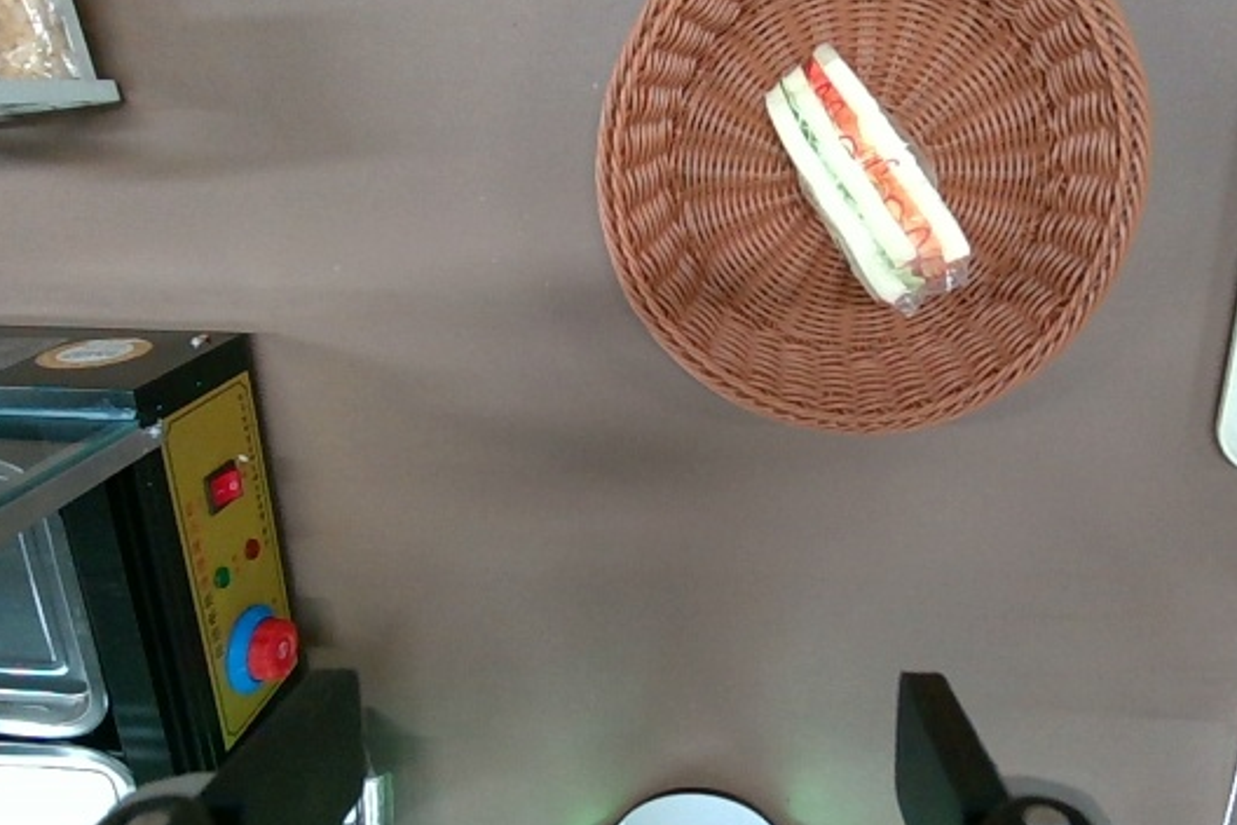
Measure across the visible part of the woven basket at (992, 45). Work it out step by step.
Actual size ≈ 28.9 cm
Edge pixels: (598, 153), (1146, 153)
Apparent size = 1146 − 598 = 548 px
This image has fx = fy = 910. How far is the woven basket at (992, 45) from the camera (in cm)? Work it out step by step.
Depth = focal length × actual size / apparent size = 910 × 28.9 / 548 = 48.0 cm
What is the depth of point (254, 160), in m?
0.567
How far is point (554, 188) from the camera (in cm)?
55.8
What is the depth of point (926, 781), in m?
0.126
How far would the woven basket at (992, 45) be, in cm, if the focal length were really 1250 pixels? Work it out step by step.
Depth = focal length × actual size / apparent size = 1250 × 28.9 / 548 = 65.9 cm
